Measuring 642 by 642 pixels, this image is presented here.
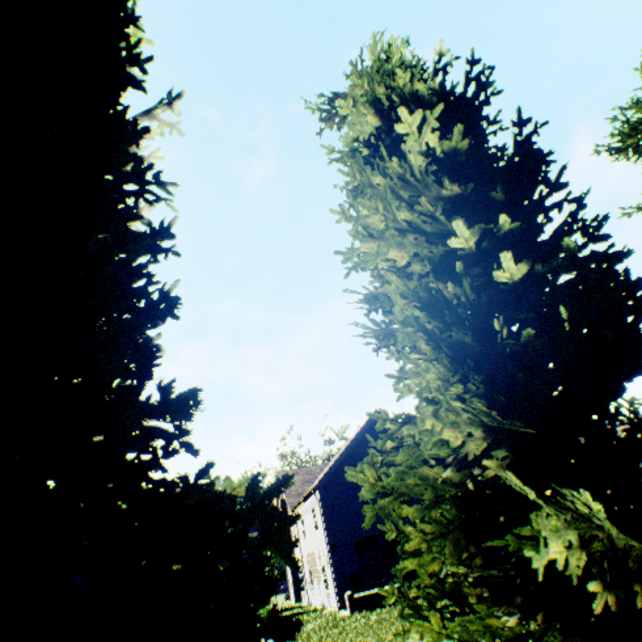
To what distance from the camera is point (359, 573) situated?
24.6 meters

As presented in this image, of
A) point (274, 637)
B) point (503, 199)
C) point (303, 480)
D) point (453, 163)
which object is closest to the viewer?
point (274, 637)

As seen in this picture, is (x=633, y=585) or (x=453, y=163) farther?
(x=453, y=163)

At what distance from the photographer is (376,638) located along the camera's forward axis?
14221 mm

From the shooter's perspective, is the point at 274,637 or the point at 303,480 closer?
the point at 274,637

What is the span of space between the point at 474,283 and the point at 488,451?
222 cm

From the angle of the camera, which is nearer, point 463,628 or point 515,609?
point 463,628

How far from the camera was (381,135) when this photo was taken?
7.56 m

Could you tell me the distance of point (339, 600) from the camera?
77.7 ft

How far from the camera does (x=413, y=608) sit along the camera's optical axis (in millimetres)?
4804

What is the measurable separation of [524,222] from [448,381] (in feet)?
8.31

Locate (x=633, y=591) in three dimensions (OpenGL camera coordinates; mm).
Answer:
(2720, -2356, -3564)

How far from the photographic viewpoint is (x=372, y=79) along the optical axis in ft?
24.2

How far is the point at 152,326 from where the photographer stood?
4700 mm

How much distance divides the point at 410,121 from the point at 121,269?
4977mm

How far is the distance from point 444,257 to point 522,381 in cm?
249

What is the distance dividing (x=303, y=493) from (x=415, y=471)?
35119 mm

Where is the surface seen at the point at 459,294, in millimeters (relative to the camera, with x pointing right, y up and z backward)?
(1748, 335, -5297)

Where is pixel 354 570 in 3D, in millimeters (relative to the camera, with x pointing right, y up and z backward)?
(2008, -14954, -24658)

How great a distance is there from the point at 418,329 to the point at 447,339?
467 mm

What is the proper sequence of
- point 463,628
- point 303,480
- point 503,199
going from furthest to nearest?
point 303,480, point 503,199, point 463,628

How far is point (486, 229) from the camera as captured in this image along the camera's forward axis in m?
5.53

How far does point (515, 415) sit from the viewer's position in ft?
16.8
